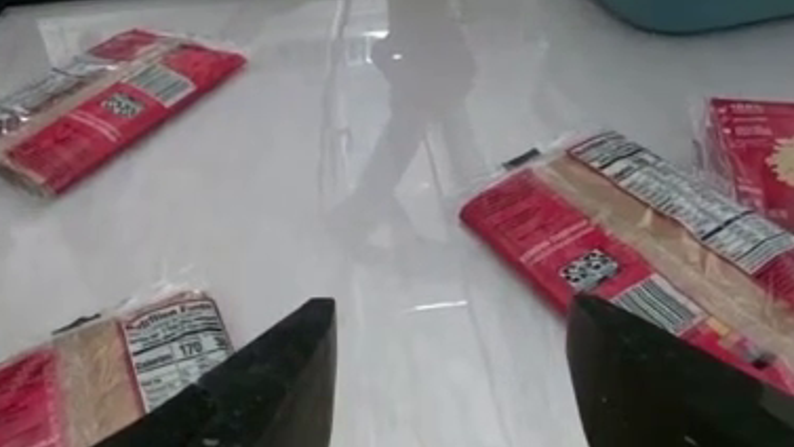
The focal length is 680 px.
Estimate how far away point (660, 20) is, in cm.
45.0
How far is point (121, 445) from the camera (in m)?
0.061
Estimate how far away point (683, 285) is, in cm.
27.4
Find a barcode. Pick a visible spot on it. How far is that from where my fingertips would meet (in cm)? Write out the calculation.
Where the fingertips would meet: at (450, 322), depth ≈ 10.9 cm
Barcode: at (649, 298), depth ≈ 27.1 cm
Forward = object depth − fingertip depth = 27.1 − 10.9 = 16.2 cm
Right of the fingertips ≈ 9.5 cm
Down from the fingertips ≈ 1.8 cm
Total distance = √(forward² + right² + down²) = √(16.2² + 9.5² + 1.8²) = 18.9 cm
